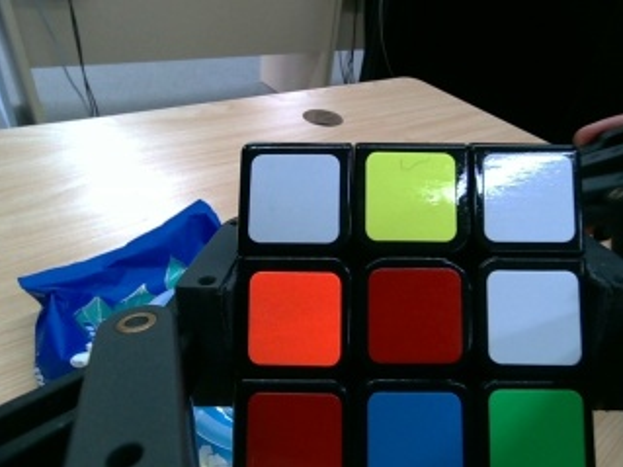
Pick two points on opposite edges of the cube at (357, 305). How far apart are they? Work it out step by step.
Actual size ≈ 6.1 cm
Endpoints: (235, 305), (582, 305)
Apparent size = 582 - 235 = 347 px
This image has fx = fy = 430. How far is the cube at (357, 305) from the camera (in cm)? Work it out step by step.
Distance from the camera = focal length × actual size / apparent size = 430 × 6.1 / 347 = 7.6 cm
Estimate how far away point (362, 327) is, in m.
0.07
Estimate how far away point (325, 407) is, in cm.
7.3
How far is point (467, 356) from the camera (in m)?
0.07
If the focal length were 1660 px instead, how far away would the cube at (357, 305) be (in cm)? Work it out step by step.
Distance from the camera = focal length × actual size / apparent size = 1660 × 6.1 / 347 = 29.2 cm
